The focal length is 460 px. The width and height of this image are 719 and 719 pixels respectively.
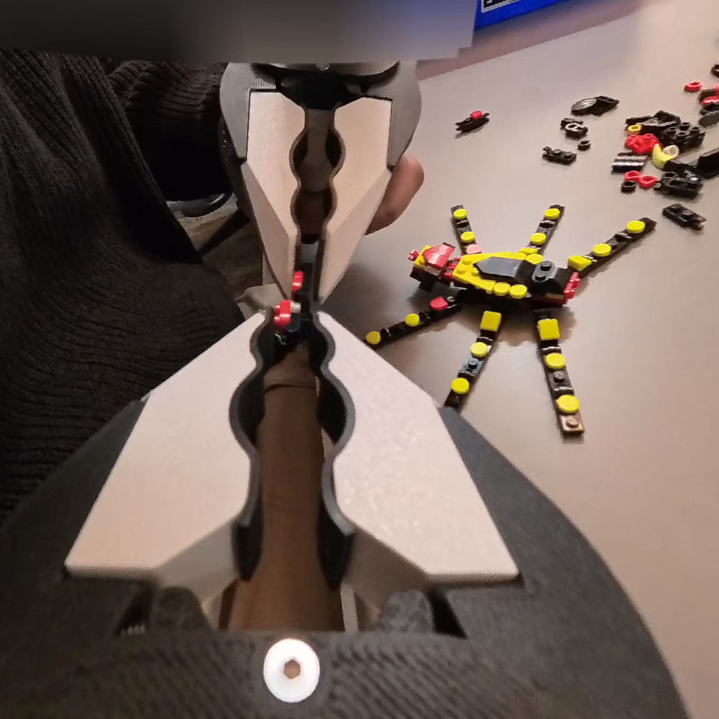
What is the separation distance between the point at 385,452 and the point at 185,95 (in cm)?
34.1

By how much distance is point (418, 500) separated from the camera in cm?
7.6

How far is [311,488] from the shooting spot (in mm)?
228

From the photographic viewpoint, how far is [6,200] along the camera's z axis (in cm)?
16.7

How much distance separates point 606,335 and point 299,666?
23.2 centimetres

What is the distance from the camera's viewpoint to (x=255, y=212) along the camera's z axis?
18.3cm

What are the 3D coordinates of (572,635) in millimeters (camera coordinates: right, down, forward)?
(25, 34, 62)

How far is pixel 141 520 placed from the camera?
66 mm

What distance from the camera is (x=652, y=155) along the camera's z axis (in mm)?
315

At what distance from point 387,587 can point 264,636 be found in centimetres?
2.4

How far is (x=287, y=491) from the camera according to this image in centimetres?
23.1

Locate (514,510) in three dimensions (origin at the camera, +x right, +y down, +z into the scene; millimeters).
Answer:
(24, 24, 77)

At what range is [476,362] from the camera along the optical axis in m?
0.24

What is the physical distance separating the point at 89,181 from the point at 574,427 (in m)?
0.27

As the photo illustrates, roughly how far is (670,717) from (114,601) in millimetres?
66

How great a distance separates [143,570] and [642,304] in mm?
259

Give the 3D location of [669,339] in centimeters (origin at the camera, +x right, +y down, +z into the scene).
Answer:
(13.9, -1.0, 23.4)

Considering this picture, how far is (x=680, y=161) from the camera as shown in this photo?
0.31 metres
